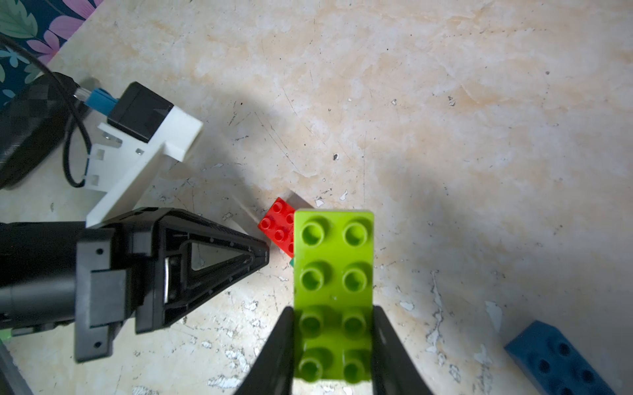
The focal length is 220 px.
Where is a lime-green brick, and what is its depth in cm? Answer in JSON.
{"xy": [332, 235], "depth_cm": 8.5}
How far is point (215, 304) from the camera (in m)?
0.204
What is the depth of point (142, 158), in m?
0.141
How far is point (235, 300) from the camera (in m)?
0.202
